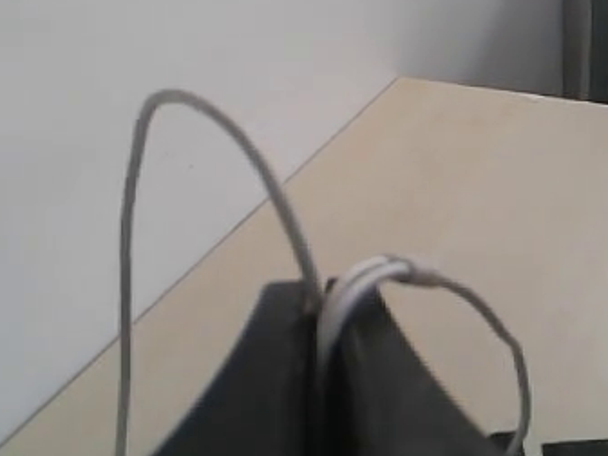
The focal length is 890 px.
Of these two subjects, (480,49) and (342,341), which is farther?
(480,49)

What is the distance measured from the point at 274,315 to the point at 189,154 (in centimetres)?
51.4

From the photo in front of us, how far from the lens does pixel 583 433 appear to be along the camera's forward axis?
19.79 inches

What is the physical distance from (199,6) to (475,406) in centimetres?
30.3

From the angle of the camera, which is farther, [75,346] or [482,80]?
[482,80]

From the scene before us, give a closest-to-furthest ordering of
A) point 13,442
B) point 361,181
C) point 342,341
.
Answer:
point 342,341
point 13,442
point 361,181

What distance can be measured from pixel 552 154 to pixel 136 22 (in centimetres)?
37.0

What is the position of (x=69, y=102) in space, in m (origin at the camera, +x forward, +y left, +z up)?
(0.508, 0.135, 0.072)

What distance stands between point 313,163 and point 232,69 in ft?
0.484

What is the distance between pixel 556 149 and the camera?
0.739m

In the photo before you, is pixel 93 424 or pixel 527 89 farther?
pixel 527 89

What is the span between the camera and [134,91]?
1.808 ft

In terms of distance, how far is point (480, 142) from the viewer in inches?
29.71

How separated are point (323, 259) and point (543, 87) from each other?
2.387ft

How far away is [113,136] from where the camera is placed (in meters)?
0.545

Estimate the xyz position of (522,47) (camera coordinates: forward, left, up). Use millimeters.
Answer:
(1141, -285, 234)

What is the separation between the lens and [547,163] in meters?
0.721

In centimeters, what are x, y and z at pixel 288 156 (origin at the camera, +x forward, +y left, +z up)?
(72.4, 1.3, 5.8)

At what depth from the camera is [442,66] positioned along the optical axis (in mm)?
941

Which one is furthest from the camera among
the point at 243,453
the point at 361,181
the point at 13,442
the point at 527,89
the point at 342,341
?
the point at 527,89

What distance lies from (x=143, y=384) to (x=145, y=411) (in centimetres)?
2.1

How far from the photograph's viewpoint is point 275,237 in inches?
26.24

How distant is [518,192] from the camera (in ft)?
2.266
